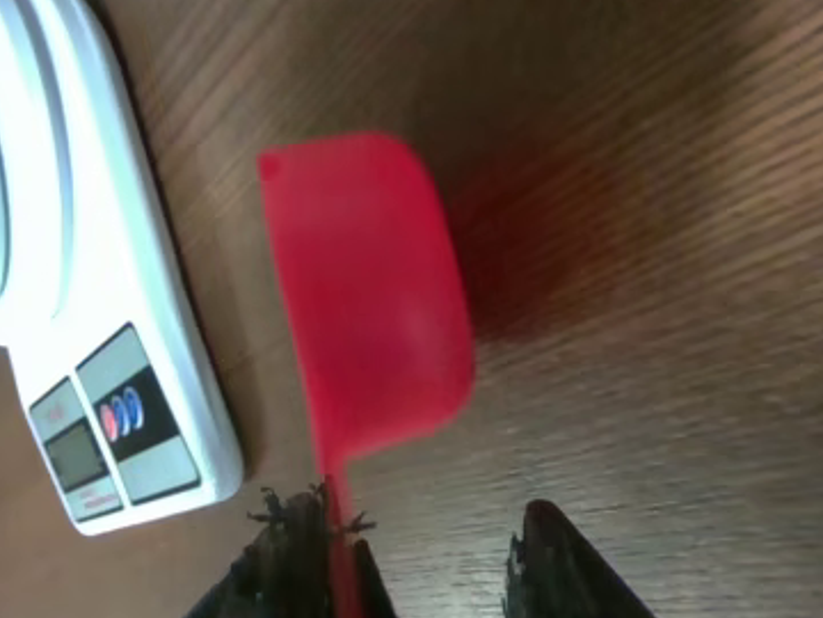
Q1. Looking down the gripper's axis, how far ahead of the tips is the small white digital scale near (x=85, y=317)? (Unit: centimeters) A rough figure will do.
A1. It's 16cm.

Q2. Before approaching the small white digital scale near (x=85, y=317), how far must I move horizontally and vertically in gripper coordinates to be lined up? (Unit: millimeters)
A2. Move 121mm left and 55mm down.

